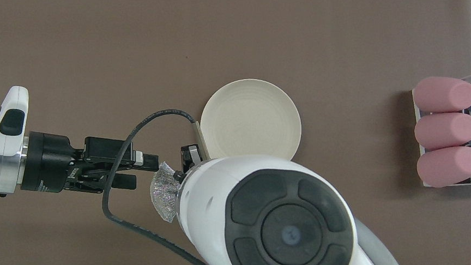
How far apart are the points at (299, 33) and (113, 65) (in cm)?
44.6
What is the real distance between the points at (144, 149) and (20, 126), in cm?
44.2
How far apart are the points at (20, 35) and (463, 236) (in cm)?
111.6
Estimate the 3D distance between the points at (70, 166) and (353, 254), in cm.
35.5
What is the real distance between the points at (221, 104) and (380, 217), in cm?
43.9
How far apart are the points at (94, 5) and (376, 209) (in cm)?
80.4
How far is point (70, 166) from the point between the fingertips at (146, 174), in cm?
11.3
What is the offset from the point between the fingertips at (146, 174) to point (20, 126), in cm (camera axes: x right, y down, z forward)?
-13.1, -6.5, -11.1
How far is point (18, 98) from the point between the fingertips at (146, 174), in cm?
20.1
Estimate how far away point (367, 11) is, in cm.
88.9
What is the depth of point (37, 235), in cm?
83.3
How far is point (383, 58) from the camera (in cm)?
88.0
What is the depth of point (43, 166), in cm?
44.5
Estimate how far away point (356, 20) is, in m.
0.886
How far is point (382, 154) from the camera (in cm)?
84.9
